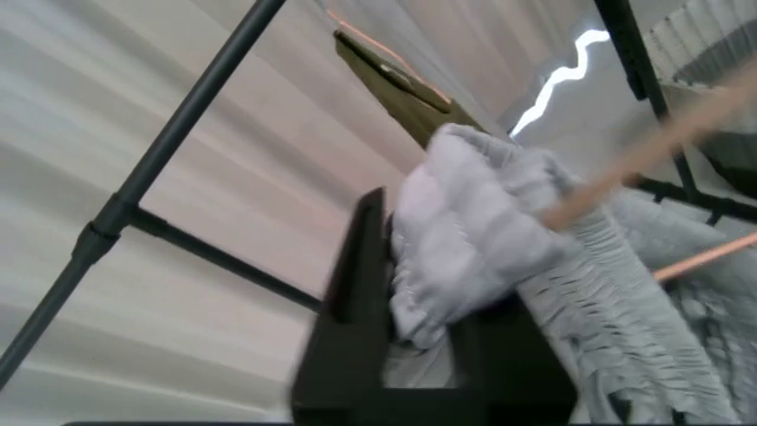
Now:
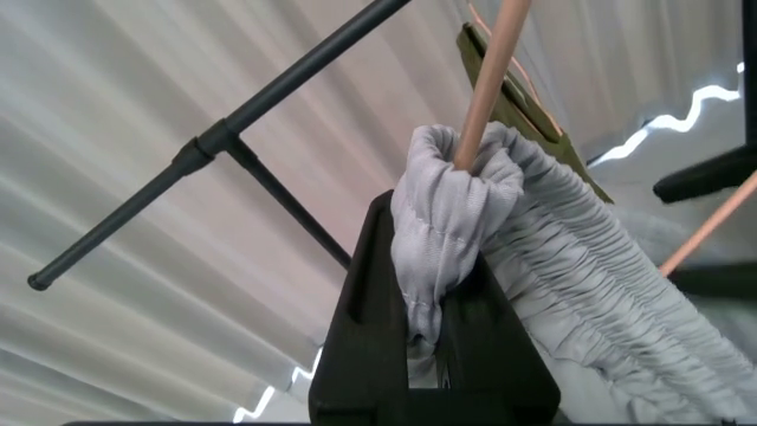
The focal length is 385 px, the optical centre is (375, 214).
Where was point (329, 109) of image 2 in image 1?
[248, 155]
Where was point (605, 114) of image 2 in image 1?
[508, 83]
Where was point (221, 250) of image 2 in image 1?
[183, 331]
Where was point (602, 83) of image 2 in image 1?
[496, 56]
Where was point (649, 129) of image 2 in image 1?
[552, 85]
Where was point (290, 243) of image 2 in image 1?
[252, 299]
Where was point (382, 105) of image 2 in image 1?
[300, 136]
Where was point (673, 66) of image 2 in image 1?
[550, 24]
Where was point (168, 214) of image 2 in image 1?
[113, 314]
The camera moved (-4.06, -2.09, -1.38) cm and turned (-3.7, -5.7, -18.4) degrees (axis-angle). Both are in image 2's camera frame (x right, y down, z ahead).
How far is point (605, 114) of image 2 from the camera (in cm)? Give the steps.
Match in image 1: (508, 83)
Lens distortion: small
With the camera's turn undone = (508, 83) rotated by (3.7, 5.7, 18.4) degrees = (597, 107)
Parallax in x = 597 - 605 = -8 px, too small to triangulate
Depth ~ 145.2 cm
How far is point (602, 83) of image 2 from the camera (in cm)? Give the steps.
Match in image 1: (496, 56)
Lens distortion: small
With the camera's turn undone = (496, 56) rotated by (3.7, 5.7, 18.4) degrees = (595, 75)
Parallax in y = 75 - 83 = -8 px, too small to triangulate
Depth ~ 137.3 cm
